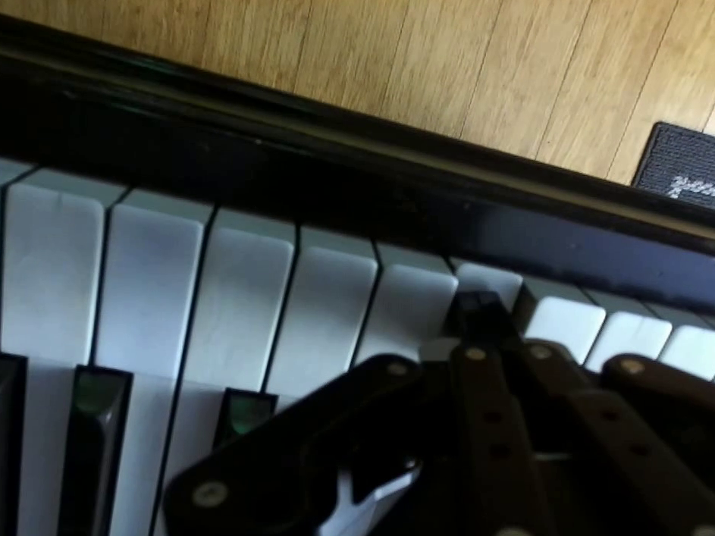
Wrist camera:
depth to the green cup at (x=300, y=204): No green cup in this image.
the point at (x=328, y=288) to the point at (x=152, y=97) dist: 7.1 centimetres.
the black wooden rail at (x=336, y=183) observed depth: 15.9 centimetres.
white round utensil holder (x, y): Not in the image.
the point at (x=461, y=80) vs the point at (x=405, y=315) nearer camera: The point at (x=405, y=315).
